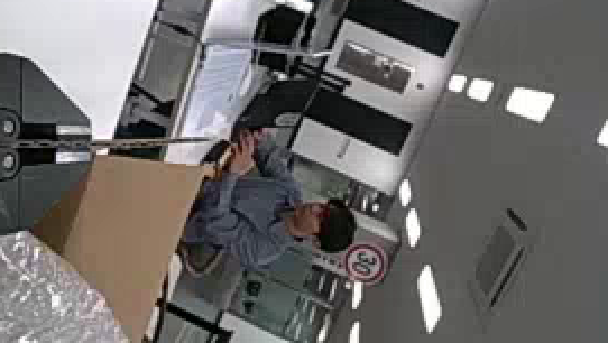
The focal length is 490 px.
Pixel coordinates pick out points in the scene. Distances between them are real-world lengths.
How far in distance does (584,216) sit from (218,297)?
6282mm

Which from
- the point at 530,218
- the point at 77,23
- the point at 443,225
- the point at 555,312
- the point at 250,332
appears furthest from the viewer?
the point at 250,332

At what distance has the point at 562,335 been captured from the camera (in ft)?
9.136

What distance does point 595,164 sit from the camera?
316.8 cm

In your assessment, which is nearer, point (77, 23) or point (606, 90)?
point (77, 23)

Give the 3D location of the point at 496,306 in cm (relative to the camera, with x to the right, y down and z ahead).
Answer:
(142.0, 99.2, 369.7)

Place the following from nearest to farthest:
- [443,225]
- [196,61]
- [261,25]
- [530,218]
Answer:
[196,61] < [261,25] < [530,218] < [443,225]

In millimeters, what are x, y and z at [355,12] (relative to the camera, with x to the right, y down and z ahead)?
(814, -2549, 7647)

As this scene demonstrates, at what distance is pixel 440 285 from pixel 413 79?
3.873 m

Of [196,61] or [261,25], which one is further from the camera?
[261,25]

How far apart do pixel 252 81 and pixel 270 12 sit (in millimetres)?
241

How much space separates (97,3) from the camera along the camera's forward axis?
1.349 feet

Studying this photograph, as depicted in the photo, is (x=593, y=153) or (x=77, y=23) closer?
(x=77, y=23)

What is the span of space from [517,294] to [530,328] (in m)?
0.363

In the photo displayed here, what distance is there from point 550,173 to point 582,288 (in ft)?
3.792

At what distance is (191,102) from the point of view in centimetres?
108.1

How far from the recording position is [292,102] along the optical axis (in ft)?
5.227

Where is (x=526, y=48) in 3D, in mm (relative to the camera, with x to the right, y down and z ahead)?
(2468, -1382, 5416)

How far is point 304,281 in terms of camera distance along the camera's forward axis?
8.260 meters

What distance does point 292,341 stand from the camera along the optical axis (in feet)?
27.309

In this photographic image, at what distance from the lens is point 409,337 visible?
509.9 cm

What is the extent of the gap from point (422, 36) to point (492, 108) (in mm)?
2471

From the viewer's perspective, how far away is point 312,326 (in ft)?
27.310
